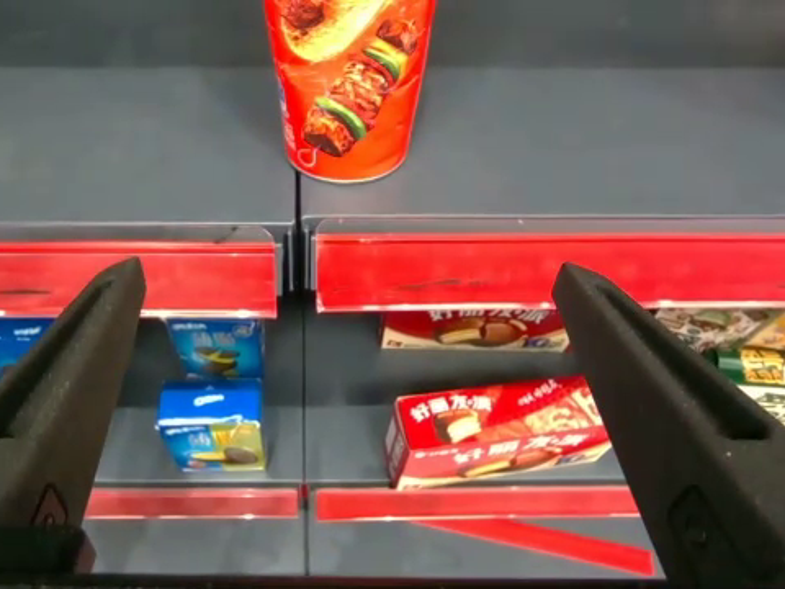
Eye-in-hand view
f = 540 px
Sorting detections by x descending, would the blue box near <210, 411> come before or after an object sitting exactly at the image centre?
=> after
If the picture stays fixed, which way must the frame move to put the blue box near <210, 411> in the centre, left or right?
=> left
